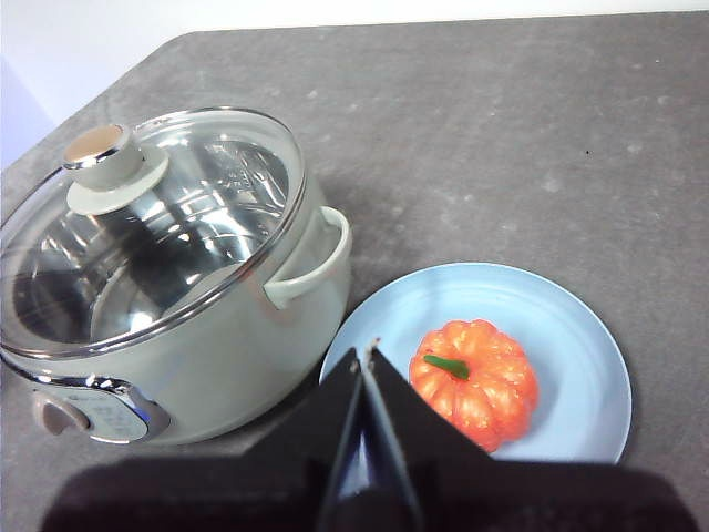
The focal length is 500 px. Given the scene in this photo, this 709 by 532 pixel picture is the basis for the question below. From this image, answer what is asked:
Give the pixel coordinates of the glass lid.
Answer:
(155, 222)

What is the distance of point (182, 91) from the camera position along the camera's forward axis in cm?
80.5

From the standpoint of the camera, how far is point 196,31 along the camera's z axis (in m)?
0.979

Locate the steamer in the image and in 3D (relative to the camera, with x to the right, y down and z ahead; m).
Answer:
[222,344], at (-0.083, 0.047, 0.295)

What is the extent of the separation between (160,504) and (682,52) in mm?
674

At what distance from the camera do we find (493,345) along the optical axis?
0.305m

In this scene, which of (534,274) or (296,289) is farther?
(534,274)

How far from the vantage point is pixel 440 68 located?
65.5cm

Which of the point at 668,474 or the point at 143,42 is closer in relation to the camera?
the point at 668,474

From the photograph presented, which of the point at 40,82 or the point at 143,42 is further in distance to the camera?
the point at 40,82

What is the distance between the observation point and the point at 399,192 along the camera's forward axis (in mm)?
511

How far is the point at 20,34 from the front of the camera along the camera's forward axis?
1.211 metres

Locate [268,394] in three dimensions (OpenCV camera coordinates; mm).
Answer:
(-65, 88, 341)

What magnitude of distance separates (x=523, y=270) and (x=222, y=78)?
2.053 ft

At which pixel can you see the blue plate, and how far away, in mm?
[576,344], 347 mm

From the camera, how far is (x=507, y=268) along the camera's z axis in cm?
38.1

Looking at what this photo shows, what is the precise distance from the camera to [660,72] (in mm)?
535

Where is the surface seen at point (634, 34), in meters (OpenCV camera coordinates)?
(0.322, -0.274, 0.597)

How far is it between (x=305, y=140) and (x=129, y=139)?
32.2 centimetres

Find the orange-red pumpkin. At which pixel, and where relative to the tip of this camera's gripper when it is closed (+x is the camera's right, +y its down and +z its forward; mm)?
(476, 380), offset (67, 42, 160)

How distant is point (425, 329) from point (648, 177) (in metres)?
0.243
